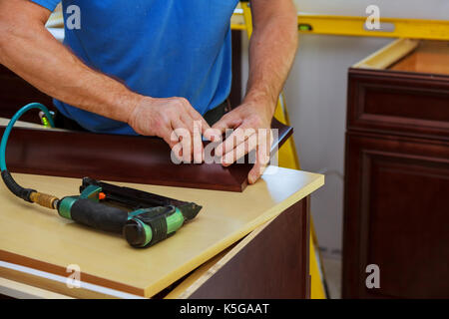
Depth estimate for the brass hose fitting @ x=44, y=199, please. Round it. About 1.6 metres from the camera.
